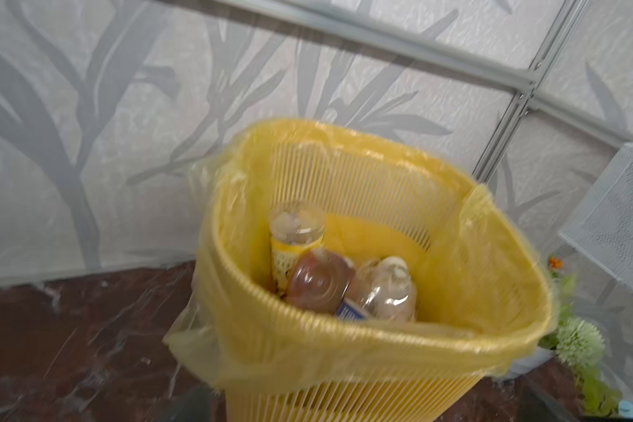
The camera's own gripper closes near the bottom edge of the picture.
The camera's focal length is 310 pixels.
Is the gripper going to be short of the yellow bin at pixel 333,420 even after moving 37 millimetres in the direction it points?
Yes

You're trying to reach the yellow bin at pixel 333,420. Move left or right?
With the gripper as reference, the yellow bin at pixel 333,420 sits to the left.

